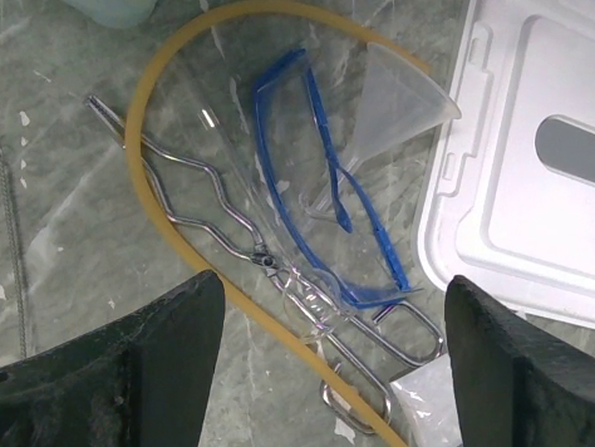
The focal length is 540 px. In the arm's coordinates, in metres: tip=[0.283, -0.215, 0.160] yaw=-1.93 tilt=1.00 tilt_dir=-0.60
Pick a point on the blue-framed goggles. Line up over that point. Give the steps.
Blue-framed goggles: pixel (303, 166)
Going straight down, the gripper lands at: (243, 267)
Offset right in the picture ≈ 0.031 m
Offset up in the picture ≈ 0.057 m
Picture right, in the arm's axes = (cos(yaw), sin(yaw)) = (cos(-1.93), sin(-1.93)) = (-0.352, -0.936)
Picture up, in the arm's axes = (-sin(yaw), cos(yaw)) = (0.936, -0.352)
Move = offset right × picture right + offset up × picture up = 0.031 × (-0.352, -0.936) + 0.057 × (0.936, -0.352) = (0.042, -0.049) m
New position = tip + move = (0.283, -0.215) + (0.042, -0.049) = (0.325, -0.264) m
Length of the move = √(0.042² + (-0.049)²) = 0.065 m
Already lined up (within 0.02 m)? 0.065 ≥ 0.02, so no
